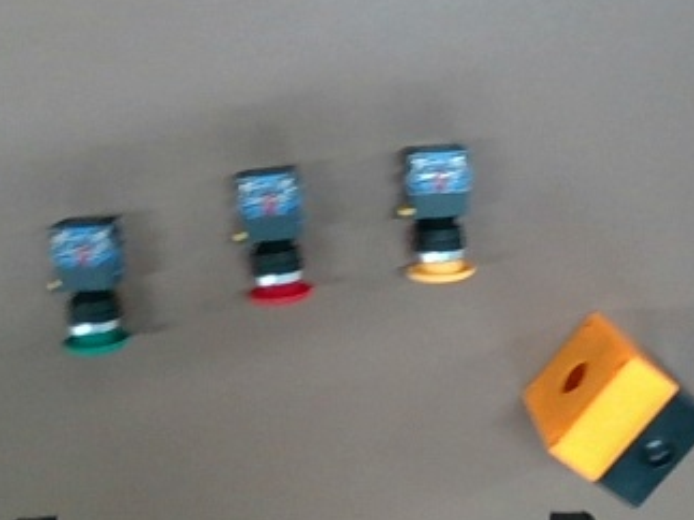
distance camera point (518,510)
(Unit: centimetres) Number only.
56.7

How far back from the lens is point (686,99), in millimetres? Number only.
491

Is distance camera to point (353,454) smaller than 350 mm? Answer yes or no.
no

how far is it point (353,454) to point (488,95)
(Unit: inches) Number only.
9.7

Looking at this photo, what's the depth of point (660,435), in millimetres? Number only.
466

